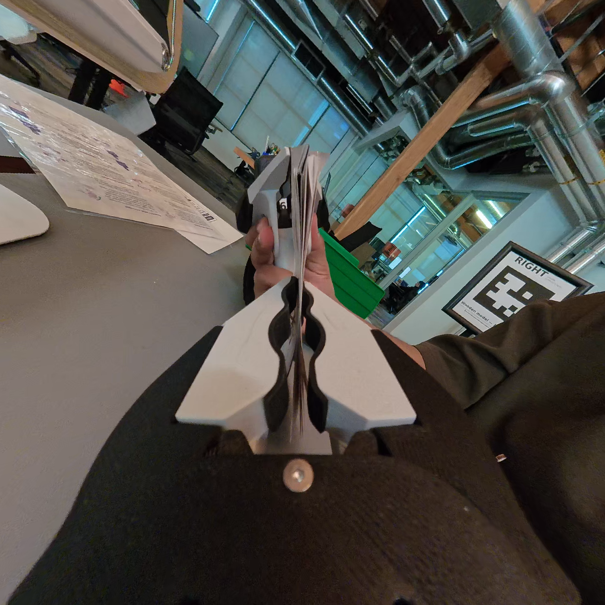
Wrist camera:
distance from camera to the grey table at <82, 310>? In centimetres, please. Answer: 15.5 cm.
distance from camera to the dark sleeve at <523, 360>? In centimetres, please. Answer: 35.3 cm.
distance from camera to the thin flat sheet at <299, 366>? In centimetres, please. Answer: 12.7 cm.
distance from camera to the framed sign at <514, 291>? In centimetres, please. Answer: 82.8 cm.
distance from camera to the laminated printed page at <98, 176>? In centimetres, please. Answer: 28.9 cm.
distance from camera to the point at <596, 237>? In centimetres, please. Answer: 245.8 cm.
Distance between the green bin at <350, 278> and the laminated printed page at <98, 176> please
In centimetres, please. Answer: 39.7 cm.
